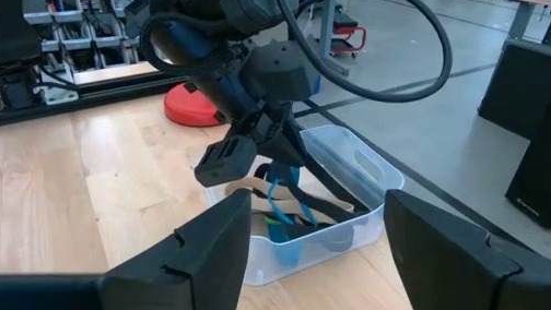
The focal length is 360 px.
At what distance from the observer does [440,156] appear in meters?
2.00

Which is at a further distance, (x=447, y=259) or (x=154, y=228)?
(x=154, y=228)

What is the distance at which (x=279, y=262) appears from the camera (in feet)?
1.14

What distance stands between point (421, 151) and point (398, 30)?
2.63 meters

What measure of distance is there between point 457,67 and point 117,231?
3.46 meters

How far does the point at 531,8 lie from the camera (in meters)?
2.09

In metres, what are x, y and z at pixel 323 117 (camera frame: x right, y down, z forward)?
(0.317, -0.253, 2.341)

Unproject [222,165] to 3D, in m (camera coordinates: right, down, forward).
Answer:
(-0.043, 0.008, 0.288)

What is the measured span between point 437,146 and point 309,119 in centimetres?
79.8

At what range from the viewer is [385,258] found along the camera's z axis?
0.38 m

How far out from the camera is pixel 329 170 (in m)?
0.49

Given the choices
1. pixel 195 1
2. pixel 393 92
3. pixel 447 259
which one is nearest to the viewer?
pixel 447 259

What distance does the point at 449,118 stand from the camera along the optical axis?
237.8 cm

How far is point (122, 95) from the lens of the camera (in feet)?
2.17

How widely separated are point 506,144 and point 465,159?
1.237 ft

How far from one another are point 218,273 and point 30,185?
1.629 feet

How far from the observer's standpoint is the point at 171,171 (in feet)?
1.63

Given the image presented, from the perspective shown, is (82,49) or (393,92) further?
(393,92)

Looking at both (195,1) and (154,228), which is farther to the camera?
(154,228)

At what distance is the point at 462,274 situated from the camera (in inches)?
2.67

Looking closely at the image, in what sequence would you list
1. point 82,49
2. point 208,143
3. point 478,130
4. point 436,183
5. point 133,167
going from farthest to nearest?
point 478,130 > point 82,49 > point 436,183 > point 208,143 > point 133,167

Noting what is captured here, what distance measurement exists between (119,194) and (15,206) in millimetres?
118

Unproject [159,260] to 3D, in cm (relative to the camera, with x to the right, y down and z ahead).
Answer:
(-2.1, 1.9, 6.4)
